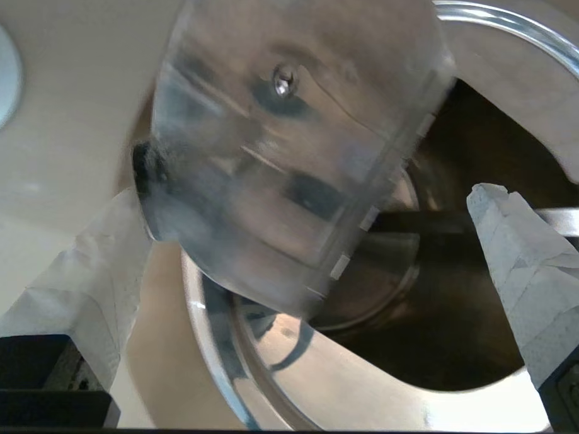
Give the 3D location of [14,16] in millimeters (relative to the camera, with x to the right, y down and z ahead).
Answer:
(-111, -81, 162)

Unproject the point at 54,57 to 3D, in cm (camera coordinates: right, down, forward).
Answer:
(-9.7, -6.6, 16.6)

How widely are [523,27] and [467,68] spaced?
3.6 cm

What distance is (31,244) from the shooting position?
0.540 ft

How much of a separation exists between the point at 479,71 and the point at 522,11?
36mm

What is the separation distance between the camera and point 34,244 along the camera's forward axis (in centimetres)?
16.5

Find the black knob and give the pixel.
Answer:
[146,172]

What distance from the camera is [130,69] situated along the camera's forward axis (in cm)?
17.2

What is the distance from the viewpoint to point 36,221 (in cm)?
16.5

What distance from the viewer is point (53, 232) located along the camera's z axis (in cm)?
16.6

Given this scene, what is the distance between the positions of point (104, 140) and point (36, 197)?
0.036m

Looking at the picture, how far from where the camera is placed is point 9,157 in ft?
0.533

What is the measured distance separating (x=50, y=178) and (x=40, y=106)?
30 mm

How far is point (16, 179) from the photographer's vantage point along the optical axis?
0.163 m

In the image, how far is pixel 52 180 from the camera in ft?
0.544
